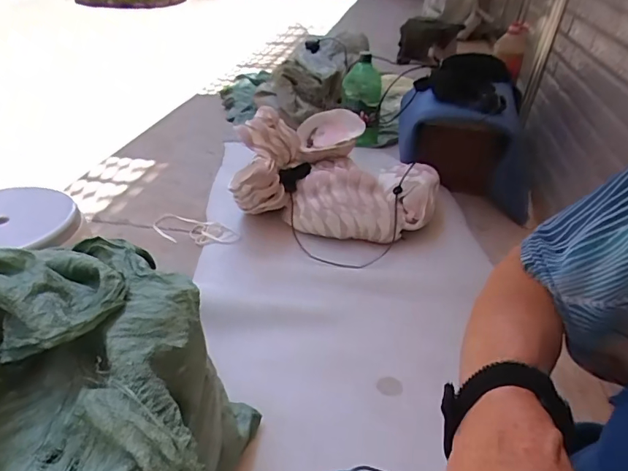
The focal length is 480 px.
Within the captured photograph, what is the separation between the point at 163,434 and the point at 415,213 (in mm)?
1035

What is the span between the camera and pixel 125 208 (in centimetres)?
151.6

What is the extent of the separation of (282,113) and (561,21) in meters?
1.142

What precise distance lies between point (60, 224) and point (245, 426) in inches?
20.29

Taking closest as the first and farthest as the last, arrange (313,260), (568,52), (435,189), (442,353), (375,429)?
(375,429) → (442,353) → (313,260) → (435,189) → (568,52)

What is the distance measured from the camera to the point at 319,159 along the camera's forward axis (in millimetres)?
1539

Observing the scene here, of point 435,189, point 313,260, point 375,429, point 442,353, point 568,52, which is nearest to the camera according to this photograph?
point 375,429

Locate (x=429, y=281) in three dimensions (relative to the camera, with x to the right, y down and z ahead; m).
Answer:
(0.305, 0.121, 1.261)

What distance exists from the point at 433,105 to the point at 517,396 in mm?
1523

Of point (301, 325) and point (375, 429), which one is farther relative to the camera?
point (301, 325)

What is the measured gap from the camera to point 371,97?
205.1 cm

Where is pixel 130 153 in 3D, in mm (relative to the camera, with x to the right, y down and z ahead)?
(-722, -323, 1869)

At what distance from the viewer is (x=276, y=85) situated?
217.0 cm

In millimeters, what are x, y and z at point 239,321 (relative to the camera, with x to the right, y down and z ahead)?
(-164, 190, 1050)

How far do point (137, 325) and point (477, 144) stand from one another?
122.8cm

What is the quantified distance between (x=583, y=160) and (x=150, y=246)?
1377 millimetres

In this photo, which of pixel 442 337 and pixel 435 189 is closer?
pixel 442 337

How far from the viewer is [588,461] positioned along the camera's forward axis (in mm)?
265

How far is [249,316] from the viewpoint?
3.511 ft

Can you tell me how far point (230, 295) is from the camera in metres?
1.135

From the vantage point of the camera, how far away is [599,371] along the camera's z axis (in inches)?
13.20

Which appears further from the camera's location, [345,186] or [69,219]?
[345,186]

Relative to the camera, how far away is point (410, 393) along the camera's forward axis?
3.079 ft
